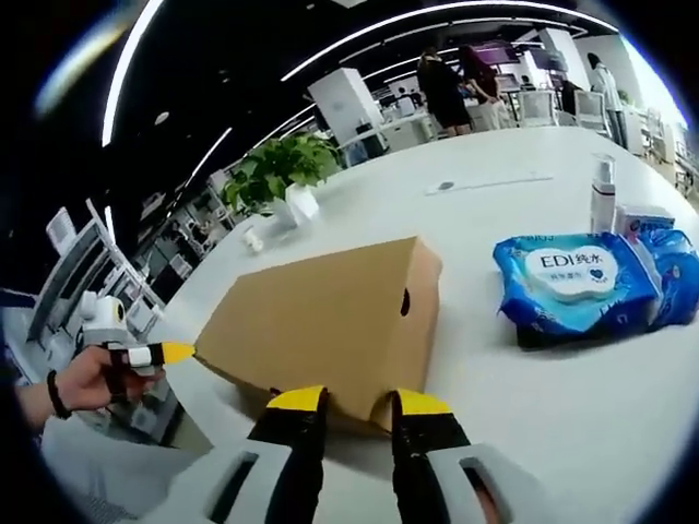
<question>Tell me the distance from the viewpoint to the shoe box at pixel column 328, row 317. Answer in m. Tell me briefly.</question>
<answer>Roughly 0.161 m from the viewpoint.</answer>
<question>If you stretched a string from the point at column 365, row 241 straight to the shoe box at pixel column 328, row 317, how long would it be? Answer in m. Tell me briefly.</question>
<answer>Estimated: 0.288 m.</answer>
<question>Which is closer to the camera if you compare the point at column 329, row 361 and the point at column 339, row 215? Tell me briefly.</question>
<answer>The point at column 329, row 361, it seems.</answer>
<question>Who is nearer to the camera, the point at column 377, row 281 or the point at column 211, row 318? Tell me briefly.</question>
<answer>It looks like the point at column 377, row 281 is nearer.</answer>
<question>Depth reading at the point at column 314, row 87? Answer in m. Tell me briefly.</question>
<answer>The depth is 3.960 m.</answer>
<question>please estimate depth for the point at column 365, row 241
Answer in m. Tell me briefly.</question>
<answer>0.430 m, roughly.</answer>
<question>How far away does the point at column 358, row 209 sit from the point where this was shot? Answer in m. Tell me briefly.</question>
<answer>0.577 m, roughly.</answer>
